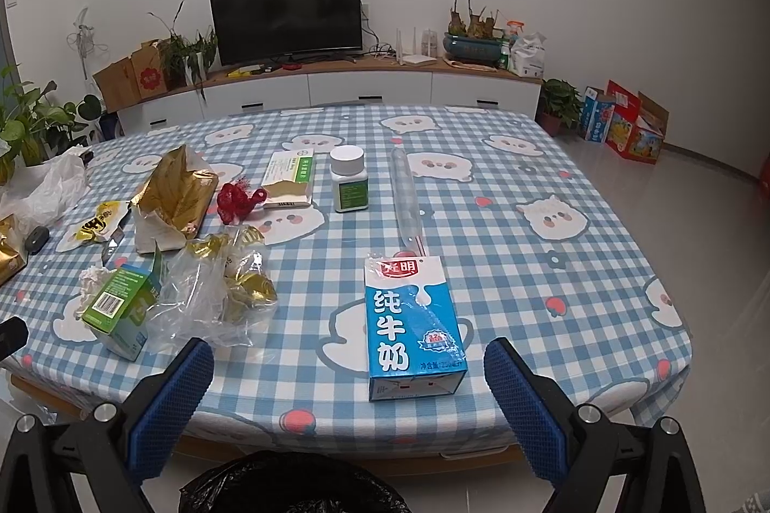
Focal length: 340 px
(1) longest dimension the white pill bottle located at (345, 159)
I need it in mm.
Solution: 74 mm
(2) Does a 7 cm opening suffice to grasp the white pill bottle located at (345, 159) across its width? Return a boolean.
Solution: true
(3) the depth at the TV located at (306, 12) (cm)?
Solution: 127.2 cm
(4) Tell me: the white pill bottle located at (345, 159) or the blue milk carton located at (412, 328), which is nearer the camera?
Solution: the blue milk carton
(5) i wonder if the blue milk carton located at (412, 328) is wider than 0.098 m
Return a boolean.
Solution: false
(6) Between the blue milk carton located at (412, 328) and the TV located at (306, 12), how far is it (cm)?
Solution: 158.6 cm
